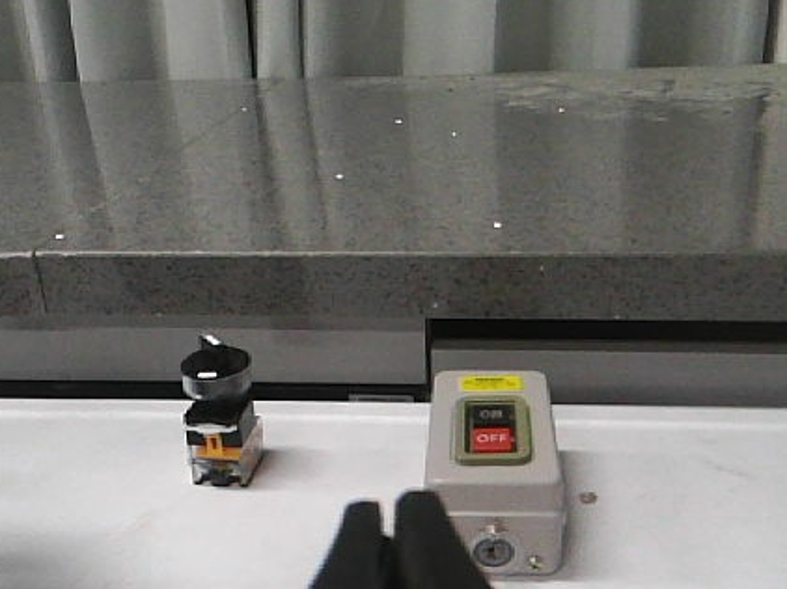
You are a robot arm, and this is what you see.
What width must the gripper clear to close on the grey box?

6 cm

